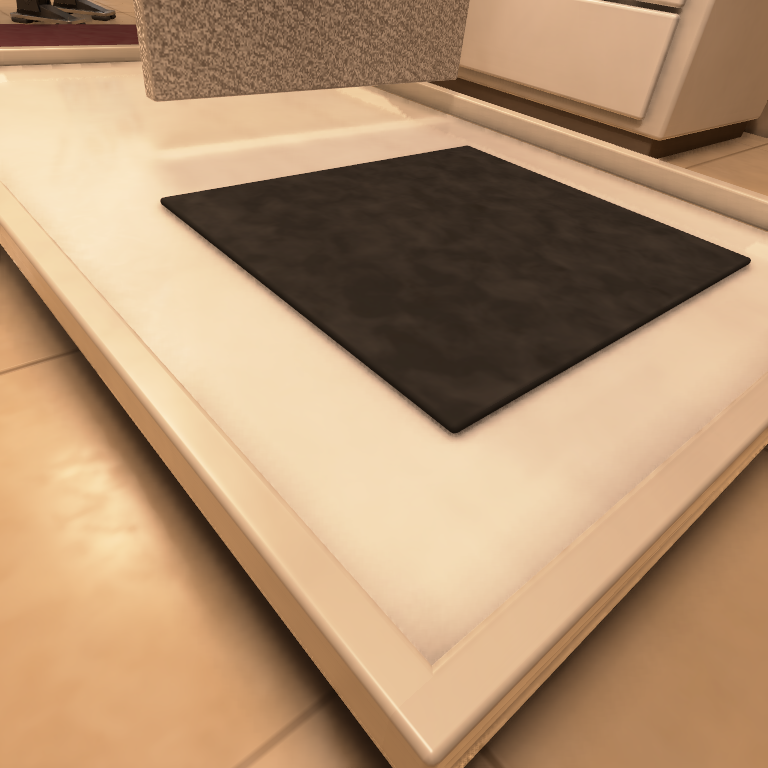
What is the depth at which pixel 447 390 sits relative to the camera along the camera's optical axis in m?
0.46

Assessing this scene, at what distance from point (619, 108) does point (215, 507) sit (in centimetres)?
126.9

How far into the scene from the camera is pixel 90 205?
2.260ft

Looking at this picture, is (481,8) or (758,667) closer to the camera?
(758,667)

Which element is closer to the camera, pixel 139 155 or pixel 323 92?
pixel 139 155

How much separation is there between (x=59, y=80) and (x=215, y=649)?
1188 millimetres

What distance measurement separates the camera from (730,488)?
0.49 metres

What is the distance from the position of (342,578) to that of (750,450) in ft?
1.08

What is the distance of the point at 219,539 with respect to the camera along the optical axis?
1.322ft

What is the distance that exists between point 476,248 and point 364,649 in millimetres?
517

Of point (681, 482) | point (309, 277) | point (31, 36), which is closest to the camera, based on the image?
point (681, 482)

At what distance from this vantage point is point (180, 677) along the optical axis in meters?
0.33

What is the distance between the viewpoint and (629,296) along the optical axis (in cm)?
62.4

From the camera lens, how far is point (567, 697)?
0.34 m

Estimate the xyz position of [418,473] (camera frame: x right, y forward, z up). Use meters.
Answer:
(0.024, 0.403, -0.062)

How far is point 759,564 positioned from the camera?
1.423 ft

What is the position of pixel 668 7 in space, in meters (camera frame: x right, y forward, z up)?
(0.547, 1.117, 0.724)

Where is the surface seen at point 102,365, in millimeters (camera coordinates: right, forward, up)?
(-206, 425, 14)

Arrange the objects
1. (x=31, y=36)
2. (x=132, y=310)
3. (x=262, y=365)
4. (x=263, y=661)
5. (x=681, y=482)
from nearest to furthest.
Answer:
(x=263, y=661), (x=681, y=482), (x=262, y=365), (x=132, y=310), (x=31, y=36)

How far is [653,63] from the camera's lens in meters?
1.16

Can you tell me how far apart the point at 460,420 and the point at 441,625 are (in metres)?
0.16

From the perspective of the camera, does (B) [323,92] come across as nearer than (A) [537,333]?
No

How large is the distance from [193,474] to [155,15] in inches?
27.37
